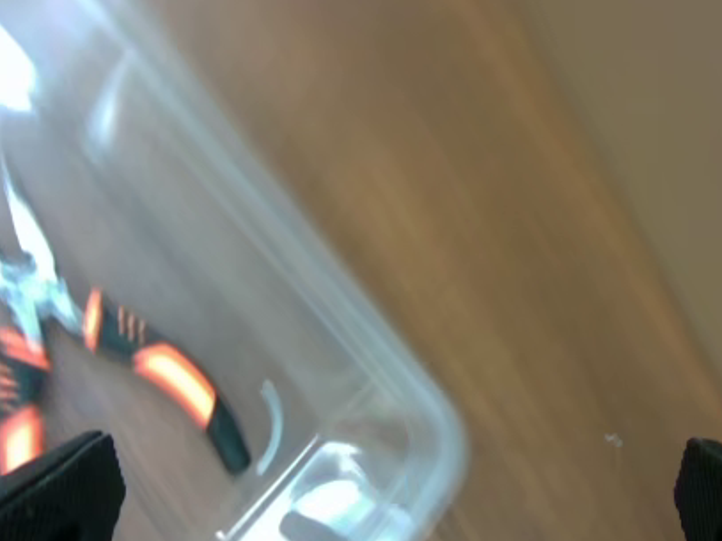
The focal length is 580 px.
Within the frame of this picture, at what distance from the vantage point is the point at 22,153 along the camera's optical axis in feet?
0.84

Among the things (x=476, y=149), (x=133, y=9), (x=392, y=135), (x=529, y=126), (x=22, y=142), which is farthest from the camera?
(x=529, y=126)

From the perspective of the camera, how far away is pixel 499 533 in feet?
1.02

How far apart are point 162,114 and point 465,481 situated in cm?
24.6

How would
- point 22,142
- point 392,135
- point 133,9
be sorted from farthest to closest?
point 392,135, point 133,9, point 22,142

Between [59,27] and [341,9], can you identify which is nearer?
[59,27]

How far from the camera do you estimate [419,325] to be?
31.9 cm

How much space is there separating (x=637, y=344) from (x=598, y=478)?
0.10m

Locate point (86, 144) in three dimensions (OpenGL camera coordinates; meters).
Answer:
(-0.125, 0.058, -0.269)

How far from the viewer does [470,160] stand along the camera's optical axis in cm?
35.9

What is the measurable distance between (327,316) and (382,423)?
0.06 m

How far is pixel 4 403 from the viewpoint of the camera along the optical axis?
23.6 cm

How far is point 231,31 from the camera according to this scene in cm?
31.1

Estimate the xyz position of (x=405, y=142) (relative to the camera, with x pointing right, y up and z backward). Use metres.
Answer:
(0.027, 0.076, -0.342)

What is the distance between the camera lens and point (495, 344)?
1.103ft

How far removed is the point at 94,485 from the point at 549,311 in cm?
31.1

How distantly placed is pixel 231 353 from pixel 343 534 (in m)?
0.10

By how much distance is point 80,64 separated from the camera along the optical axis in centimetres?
27.5

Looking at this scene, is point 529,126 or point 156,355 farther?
point 529,126

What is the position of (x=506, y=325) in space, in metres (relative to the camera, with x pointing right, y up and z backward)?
(0.088, -0.033, -0.343)

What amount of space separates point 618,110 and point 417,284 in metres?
0.18

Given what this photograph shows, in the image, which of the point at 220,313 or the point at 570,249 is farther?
the point at 570,249

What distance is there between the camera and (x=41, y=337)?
24.6 cm
